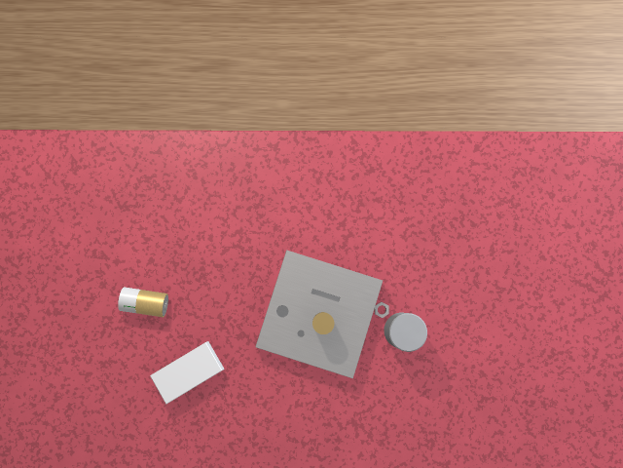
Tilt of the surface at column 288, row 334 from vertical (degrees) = 90°
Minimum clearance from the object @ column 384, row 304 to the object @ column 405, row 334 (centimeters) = 0.5 cm
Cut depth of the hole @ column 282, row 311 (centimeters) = 1.6 cm
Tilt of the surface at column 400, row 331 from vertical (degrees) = 90°
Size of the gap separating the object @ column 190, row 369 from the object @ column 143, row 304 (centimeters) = 6.0 cm
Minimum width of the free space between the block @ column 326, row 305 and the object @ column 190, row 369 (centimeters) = 5.5 cm
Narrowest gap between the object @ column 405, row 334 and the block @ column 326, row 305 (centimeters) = 2.3 cm
